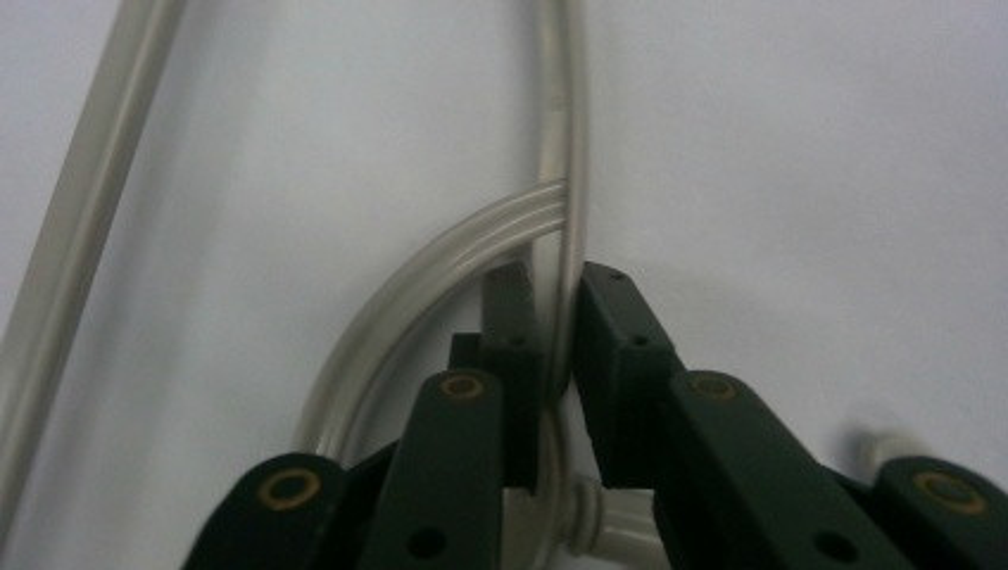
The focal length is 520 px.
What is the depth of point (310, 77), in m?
0.117
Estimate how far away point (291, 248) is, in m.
0.114
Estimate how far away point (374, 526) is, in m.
0.046
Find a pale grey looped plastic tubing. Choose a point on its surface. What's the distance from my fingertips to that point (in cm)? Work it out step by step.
Where the fingertips would meet: pixel (544, 314), depth ~ 11.2 cm
Pale grey looped plastic tubing: pixel (46, 312), depth ~ 11.4 cm
Ahead = object depth - fingertip depth = 11.4 - 11.2 = 0.2 cm
Right of the fingertips ~ -11.0 cm
Down from the fingertips ~ 0.0 cm
Distance = sqrt(ahead**2 + right**2 + down**2) = sqrt(0.2**2 + (-11.0)**2 + 0.0**2) = 11.0 cm
